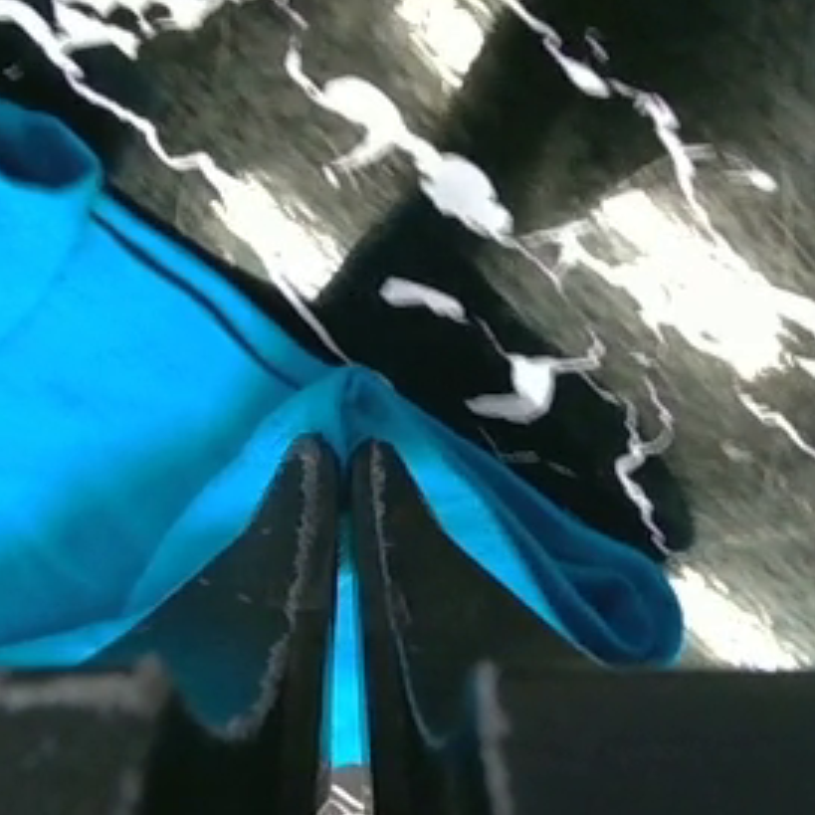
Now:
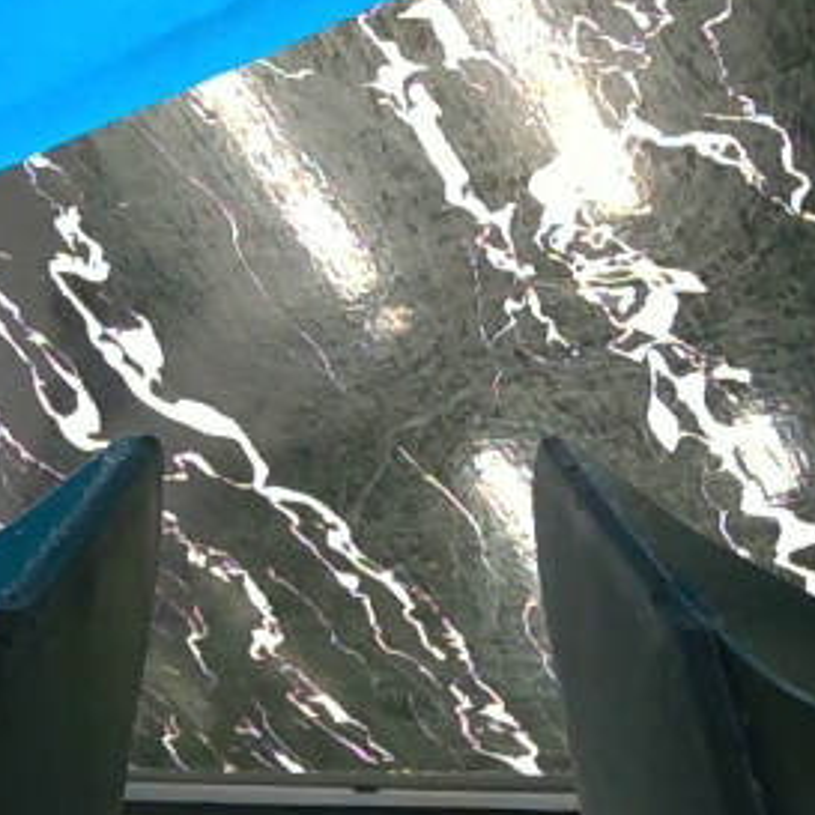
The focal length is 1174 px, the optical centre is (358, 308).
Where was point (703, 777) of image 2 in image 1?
on the gripper
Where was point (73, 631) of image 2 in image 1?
on the gripper
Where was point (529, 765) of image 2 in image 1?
out of view
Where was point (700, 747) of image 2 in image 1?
on the gripper
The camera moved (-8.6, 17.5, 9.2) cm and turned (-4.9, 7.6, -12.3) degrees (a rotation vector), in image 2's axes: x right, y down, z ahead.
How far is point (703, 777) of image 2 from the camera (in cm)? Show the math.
Same point in image 1: it moves with the camera, so can't triangulate
Estimated depth ≈ 8.0 cm
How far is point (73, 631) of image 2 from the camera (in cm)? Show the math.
Same point in image 1: it moves with the camera, so can't triangulate
Estimated depth ≈ 10.4 cm
